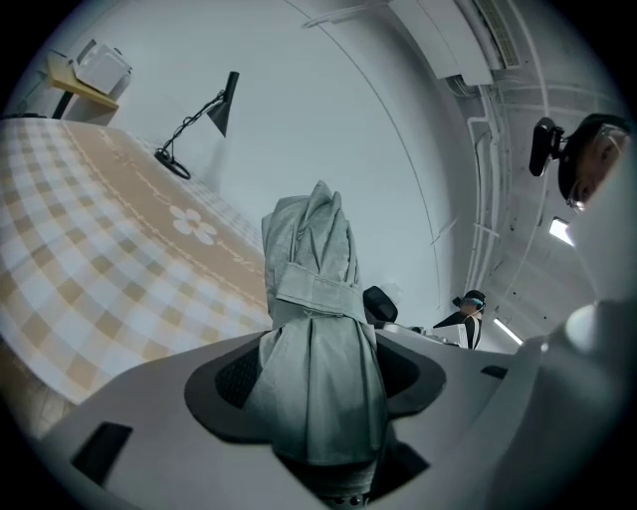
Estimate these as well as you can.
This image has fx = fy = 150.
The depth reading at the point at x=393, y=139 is 100 centimeters.
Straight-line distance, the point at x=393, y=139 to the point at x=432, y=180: 68 centimeters.
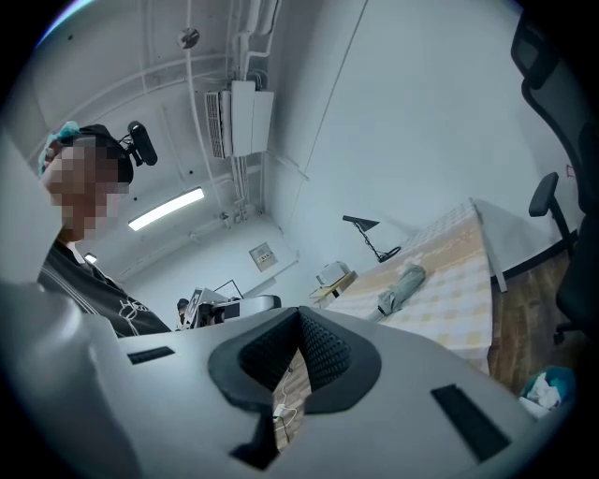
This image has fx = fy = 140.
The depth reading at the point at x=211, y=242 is 300 centimeters.
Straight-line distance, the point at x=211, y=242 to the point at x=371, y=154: 342 centimeters.
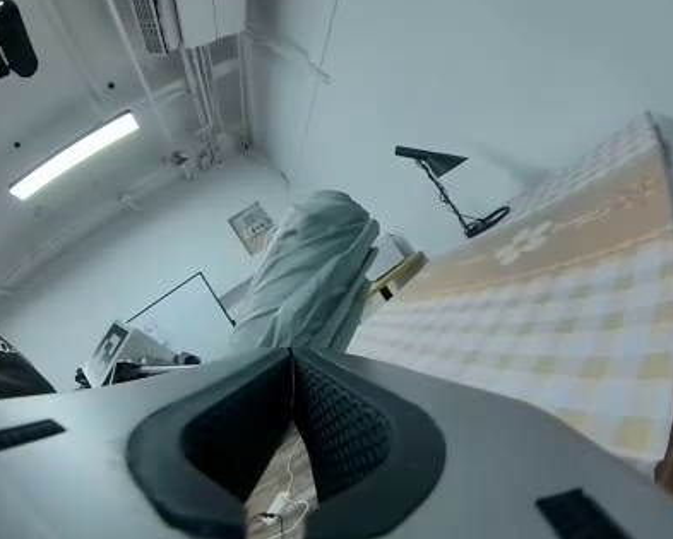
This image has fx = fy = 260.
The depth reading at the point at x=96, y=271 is 241 centimeters.
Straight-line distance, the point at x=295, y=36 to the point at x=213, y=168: 220 centimeters.
